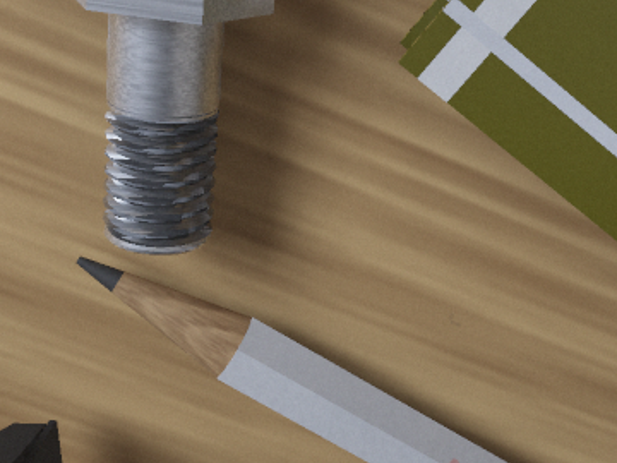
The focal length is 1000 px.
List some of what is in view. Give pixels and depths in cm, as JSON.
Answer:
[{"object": "pencil", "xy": [420, 450], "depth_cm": 12.1}, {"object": "bolt", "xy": [161, 54], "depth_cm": 9.9}]

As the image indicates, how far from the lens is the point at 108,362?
131mm

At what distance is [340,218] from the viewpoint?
0.394 feet

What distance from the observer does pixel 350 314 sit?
125mm

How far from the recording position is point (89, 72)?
11.6cm

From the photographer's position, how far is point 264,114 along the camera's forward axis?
11.6cm

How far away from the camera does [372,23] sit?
0.110 meters

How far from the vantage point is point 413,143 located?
11.5 cm

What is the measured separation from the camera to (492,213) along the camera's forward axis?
118mm
